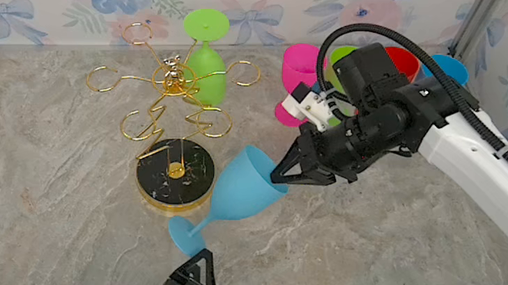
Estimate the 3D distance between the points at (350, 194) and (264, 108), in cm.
25.5
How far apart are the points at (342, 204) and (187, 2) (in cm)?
54.4
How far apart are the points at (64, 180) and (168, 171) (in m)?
0.206
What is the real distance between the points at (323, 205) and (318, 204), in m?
0.009
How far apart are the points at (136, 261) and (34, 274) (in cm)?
17.5
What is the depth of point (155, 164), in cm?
100.4
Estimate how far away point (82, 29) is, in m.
1.227
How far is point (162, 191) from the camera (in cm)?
97.6
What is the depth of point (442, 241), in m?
0.937
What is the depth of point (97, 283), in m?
0.887
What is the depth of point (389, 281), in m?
0.891
